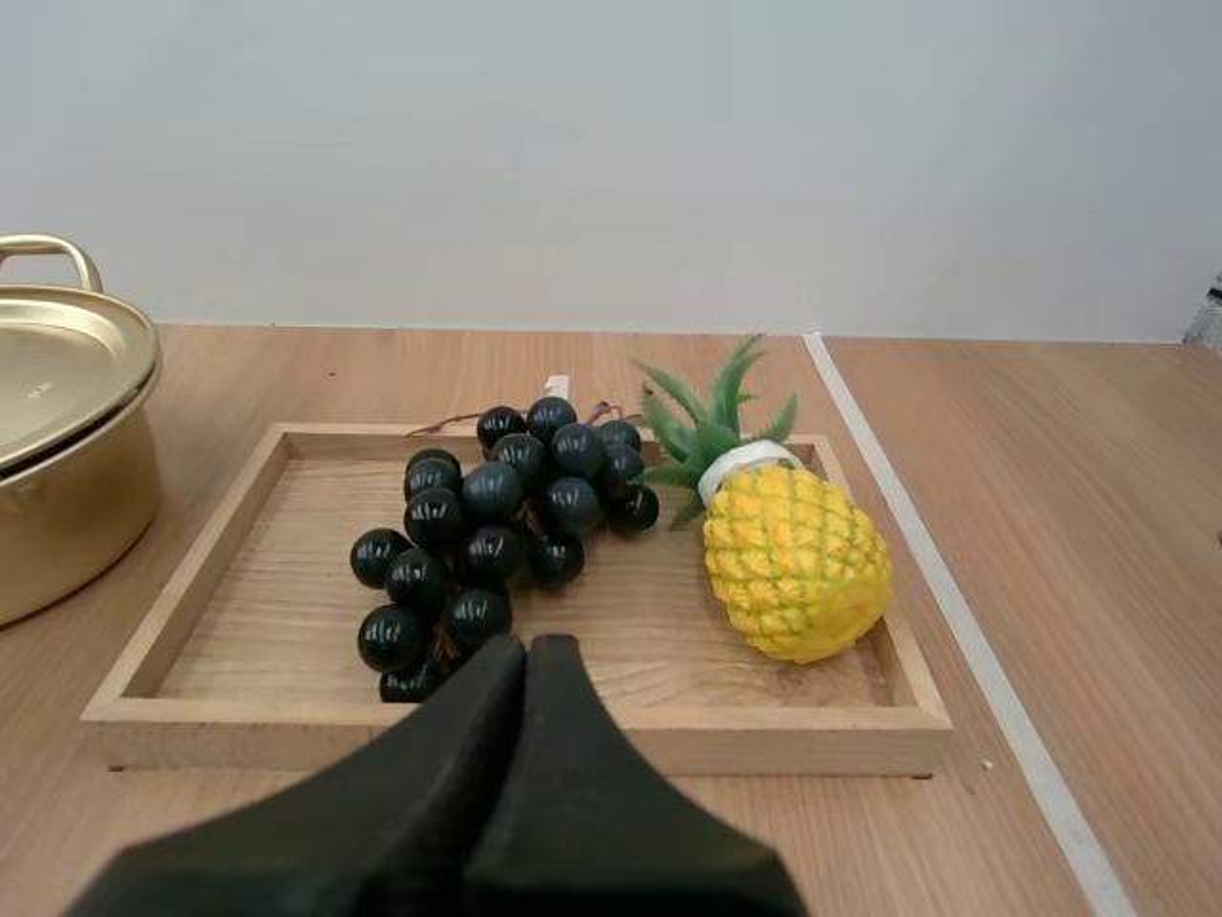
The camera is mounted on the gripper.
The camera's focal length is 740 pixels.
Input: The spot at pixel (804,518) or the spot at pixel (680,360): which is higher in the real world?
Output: the spot at pixel (804,518)
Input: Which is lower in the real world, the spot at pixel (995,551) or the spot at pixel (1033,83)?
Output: the spot at pixel (995,551)
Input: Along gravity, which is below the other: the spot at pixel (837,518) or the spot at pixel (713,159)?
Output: the spot at pixel (837,518)
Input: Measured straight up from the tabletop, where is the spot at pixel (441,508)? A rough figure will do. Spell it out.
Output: fifty-nine millimetres
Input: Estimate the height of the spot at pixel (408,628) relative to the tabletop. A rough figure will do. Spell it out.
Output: forty-three millimetres
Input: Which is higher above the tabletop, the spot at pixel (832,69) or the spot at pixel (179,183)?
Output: the spot at pixel (832,69)
